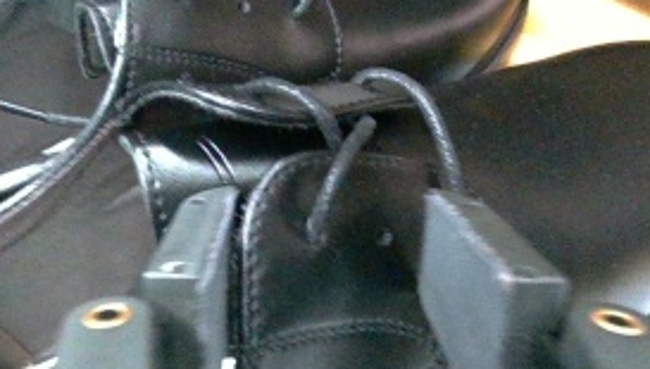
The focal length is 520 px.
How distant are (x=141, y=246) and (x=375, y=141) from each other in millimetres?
66

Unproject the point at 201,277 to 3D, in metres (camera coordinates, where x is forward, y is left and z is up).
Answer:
(0.068, 0.016, -0.012)

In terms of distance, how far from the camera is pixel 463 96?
15.8cm

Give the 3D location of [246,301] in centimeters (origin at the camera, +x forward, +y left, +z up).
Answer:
(8.4, 1.3, -1.9)

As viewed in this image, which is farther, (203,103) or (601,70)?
(601,70)

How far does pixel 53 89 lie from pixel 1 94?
17 mm

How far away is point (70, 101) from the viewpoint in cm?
17.8

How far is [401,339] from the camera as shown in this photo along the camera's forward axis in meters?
0.099

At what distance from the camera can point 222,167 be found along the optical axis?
98mm

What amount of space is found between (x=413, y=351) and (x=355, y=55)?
3.96 inches

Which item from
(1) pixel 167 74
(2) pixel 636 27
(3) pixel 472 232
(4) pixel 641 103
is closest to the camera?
(3) pixel 472 232

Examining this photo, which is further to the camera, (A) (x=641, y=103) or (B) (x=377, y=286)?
(A) (x=641, y=103)

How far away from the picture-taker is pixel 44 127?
174 millimetres

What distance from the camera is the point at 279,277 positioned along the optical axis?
0.094 m

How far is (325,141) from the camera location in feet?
0.327

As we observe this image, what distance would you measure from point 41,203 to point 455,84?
12.3 centimetres

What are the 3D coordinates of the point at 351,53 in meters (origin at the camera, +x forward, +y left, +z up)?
(0.167, -0.008, 0.042)

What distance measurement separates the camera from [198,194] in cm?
9.4

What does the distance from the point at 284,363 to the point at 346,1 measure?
4.75 inches

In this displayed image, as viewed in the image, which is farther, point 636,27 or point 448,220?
point 636,27

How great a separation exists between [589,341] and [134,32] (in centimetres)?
11.0

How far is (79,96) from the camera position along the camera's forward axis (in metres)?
0.179

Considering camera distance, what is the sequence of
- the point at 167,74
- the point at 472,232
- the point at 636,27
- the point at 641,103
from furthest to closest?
the point at 636,27
the point at 641,103
the point at 167,74
the point at 472,232
